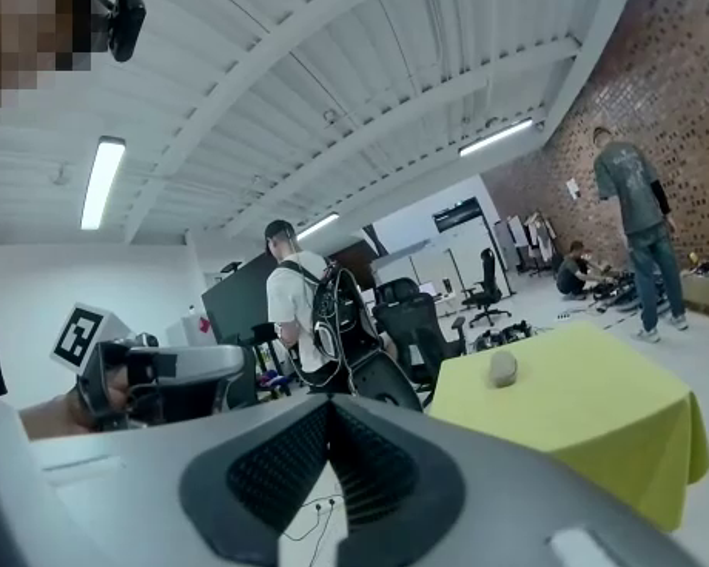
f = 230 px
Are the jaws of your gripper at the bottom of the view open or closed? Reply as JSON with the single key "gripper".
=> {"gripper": "closed"}
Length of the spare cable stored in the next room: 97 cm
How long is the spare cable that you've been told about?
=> The spare cable is 97 cm long.
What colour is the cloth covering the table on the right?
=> Yellow-green
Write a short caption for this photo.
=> People working in a bright workshop
Range to the point @ <504, 369>, in centimetres? Number only.
=> 59
